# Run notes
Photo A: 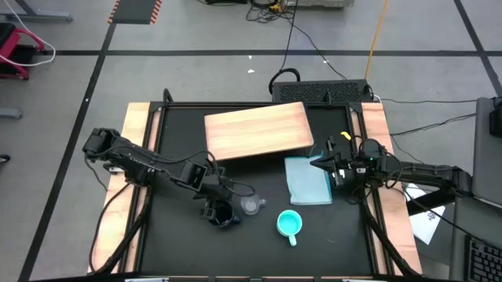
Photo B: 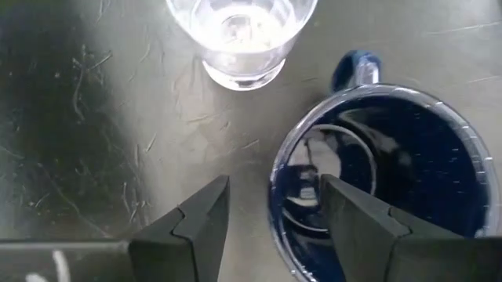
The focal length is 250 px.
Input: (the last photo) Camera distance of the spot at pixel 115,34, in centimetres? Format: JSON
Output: {"result_cm": 19.2}
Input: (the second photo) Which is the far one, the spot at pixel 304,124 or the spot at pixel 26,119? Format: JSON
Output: {"result": "spot at pixel 26,119"}
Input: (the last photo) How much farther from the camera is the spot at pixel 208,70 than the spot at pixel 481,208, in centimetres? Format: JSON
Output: {"result_cm": 7.4}
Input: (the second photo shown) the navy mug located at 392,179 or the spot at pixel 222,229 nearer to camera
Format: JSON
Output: {"result": "spot at pixel 222,229"}
